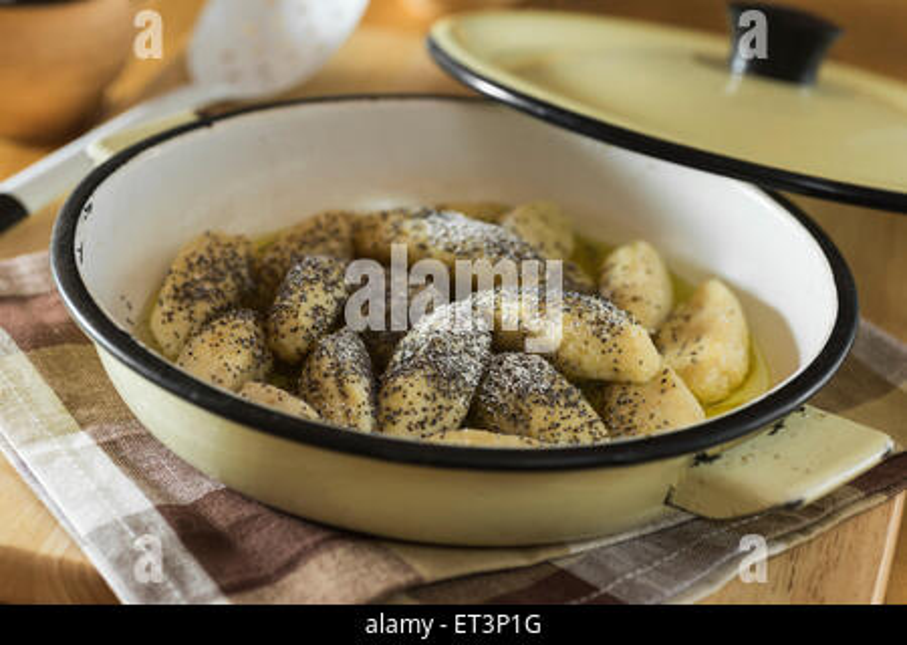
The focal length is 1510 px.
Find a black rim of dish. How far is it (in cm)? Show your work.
Location: (402, 446)
Opposite edges: (63, 295), (801, 404)
Size in pixels = sqrt((801 - 63)^2 + (404 - 295)^2) = 746 px
Real size: about 19.3 cm
Depth = focal length * real size / size in pixels = 1510 * 19.3 / 746 = 39.1 cm
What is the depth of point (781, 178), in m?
0.482
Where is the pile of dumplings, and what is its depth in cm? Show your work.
Location: (440, 359)
Opposite edges: (154, 307), (746, 359)
Size in pixels = sqrt((746 - 154)^2 + (359 - 307)^2) = 594 px
Real size: about 18.3 cm
Depth = focal length * real size / size in pixels = 1510 * 18.3 / 594 = 46.5 cm
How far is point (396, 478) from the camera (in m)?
0.385
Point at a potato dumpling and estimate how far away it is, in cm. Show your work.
Location: (432, 375)
Opposite edges: (396, 434), (462, 305)
Size in pixels = sqrt((462 - 396)^2 + (434 - 305)^2) = 145 px
Real size: about 4.2 cm
Depth = focal length * real size / size in pixels = 1510 * 4.2 / 145 = 43.7 cm
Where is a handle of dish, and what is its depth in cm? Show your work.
Location: (781, 466)
Opposite edges: (668, 502), (885, 434)
Size in pixels = sqrt((885 - 668)^2 + (502 - 434)^2) = 227 px
Real size: about 6.2 cm
Depth = focal length * real size / size in pixels = 1510 * 6.2 / 227 = 41.2 cm
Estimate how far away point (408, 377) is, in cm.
43.6
